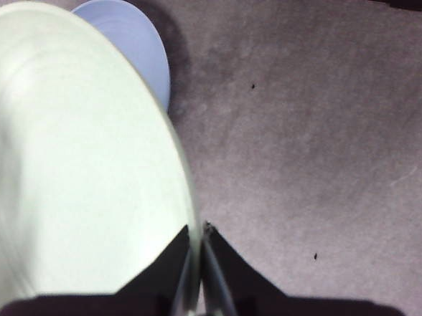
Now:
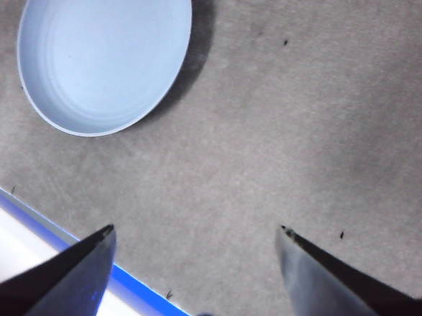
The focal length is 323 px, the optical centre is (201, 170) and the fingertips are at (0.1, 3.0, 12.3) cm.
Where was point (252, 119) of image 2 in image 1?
[231, 155]
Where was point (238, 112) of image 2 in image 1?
[219, 149]
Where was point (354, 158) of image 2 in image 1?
[320, 188]
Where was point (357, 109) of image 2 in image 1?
[318, 143]
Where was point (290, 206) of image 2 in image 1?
[269, 232]
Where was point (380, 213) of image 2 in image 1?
[347, 236]
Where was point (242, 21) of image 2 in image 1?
[214, 69]
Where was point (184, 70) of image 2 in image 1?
[172, 114]
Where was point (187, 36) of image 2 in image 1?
[168, 86]
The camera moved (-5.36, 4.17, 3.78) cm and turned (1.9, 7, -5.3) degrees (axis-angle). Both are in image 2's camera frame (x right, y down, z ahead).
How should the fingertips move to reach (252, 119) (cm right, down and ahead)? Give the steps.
In image 1: (231, 155)
Lens distortion: small
Without the rotation = (231, 155) rotated by (-1.9, -7, 5.3) degrees = (192, 167)
Disparity in x = 192 - 252 = -60 px
Pixels from centre = 192 - 201 = -9 px
Depth = (focal length × move right - pixels from centre × move ahead) / disparity = (323 × (-5.36) - (-9) × 3.78) / (-60) = (-1731.28 - (-34.02)) / (-60) = -1697.26 / (-60) = 28.3 cm
Right of the camera = (x - centre x) × depth / focal length = (252 - 201) × 28.3 / 323 = 4.5 cm
Down from the camera = (y - centre y) × depth / focal length = (119 - 170) × 28.3 / 323 = -4.5 cm
Offset = (right, down, depth) - fingertips = (4.5, -4.5, 28.3) - (0.1, 3.0, 12.3) = (4.4, -7.5, 16.0) cm
Would the fingertips close on that exact spot? no
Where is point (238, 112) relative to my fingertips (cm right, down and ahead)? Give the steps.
In image 1: (219, 149)
Lens distortion: small
Without the rotation = (219, 149) rotated by (-1.9, -7, 5.3) degrees = (181, 160)
Disparity in x = 181 - 238 = -57 px
Pixels from centre = 181 - 201 = -20 px
Depth = (focal length × move right - pixels from centre × move ahead) / disparity = (323 × (-5.36) - (-20) × 3.78) / (-57) = (-1731.28 - (-75.6)) / (-57) = -1655.68 / (-57) = 29.0 cm
Right of the camera = (x - centre x) × depth / focal length = (238 - 201) × 29.0 / 323 = 3.3 cm
Down from the camera = (y - centre y) × depth / focal length = (112 - 170) × 29.0 / 323 = -5.2 cm
Offset = (right, down, depth) - fingertips = (3.3, -5.2, 29.0) - (0.1, 3.0, 12.3) = (3.2, -8.2, 16.7) cm
Would the fingertips close on that exact spot? no
